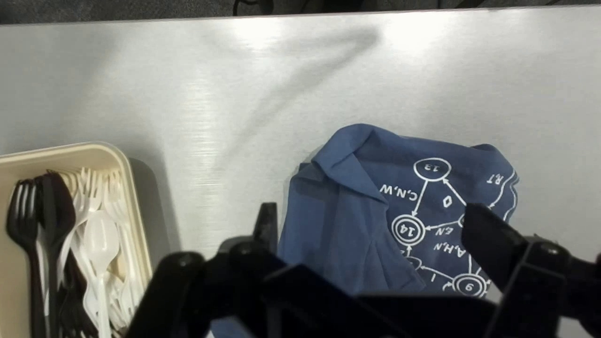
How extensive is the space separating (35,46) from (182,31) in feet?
0.462

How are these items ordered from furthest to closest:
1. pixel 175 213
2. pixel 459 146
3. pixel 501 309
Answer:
pixel 175 213 → pixel 459 146 → pixel 501 309

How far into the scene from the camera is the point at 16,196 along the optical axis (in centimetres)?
32.8

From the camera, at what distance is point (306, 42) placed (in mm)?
329

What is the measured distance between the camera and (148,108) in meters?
0.337

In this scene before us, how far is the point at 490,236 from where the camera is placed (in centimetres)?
13.5

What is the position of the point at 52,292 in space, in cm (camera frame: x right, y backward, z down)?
(-24.2, -33.5, 11.9)

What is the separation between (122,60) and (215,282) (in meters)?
0.299

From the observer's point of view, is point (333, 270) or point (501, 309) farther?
point (333, 270)

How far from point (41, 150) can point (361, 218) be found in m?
0.284

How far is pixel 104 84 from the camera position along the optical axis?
33.3cm

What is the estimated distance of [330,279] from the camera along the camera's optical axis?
1.029 ft

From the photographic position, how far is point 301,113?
337 millimetres

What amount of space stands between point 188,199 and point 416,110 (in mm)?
242

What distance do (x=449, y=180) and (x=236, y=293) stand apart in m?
0.245

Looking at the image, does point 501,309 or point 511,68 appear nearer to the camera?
point 501,309

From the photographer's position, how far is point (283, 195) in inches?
13.65

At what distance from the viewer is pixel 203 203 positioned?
13.70 inches

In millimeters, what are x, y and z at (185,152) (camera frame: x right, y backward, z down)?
(-116, -342, -18)

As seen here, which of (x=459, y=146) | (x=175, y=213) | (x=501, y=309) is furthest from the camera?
(x=175, y=213)

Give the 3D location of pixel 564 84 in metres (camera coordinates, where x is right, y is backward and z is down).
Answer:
(0.254, -0.335, -0.083)

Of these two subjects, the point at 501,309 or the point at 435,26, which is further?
the point at 435,26

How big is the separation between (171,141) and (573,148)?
39.8cm
